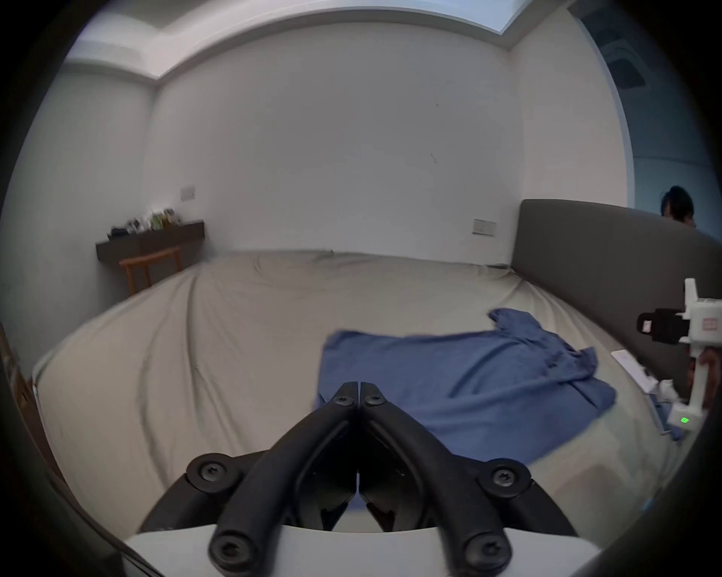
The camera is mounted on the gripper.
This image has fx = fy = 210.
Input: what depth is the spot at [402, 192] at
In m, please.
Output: It's roughly 1.199 metres from the lens.
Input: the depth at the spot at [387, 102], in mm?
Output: About 989 millimetres from the camera.
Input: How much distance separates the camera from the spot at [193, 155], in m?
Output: Its depth is about 1.112 metres.
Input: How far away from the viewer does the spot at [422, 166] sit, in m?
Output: It's about 1.131 metres away.
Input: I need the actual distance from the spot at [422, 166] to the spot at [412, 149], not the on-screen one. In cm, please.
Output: My estimate is 12.3 centimetres.
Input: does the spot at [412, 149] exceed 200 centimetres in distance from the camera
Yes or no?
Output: No.
